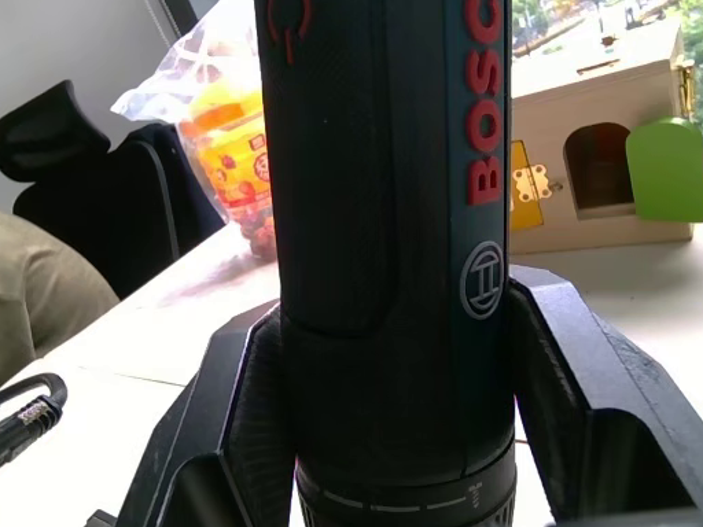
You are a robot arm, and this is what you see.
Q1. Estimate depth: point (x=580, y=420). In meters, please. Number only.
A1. 0.06

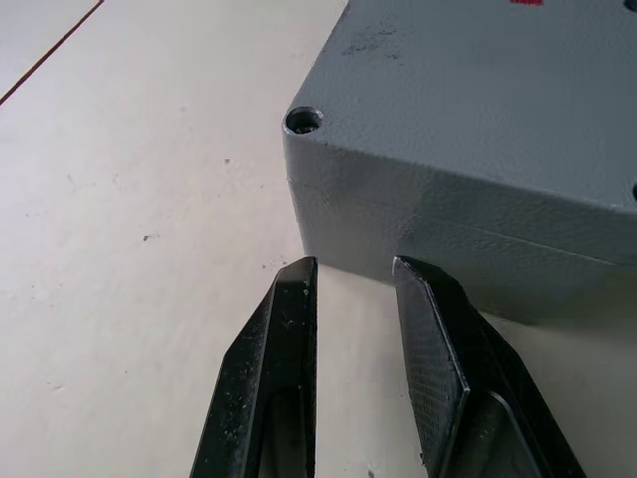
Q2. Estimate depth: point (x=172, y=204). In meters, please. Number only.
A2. 0.14

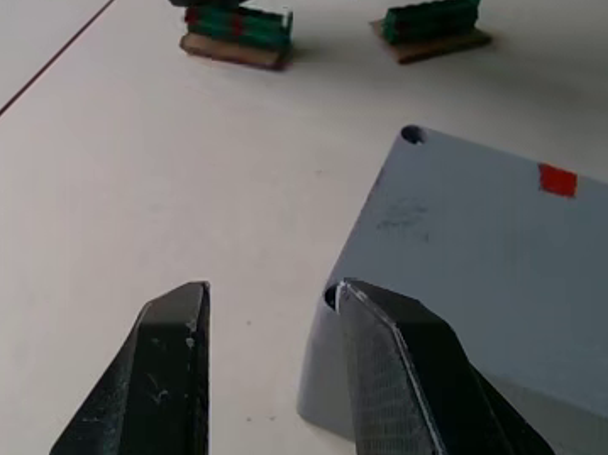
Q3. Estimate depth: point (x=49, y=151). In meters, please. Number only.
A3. 0.26

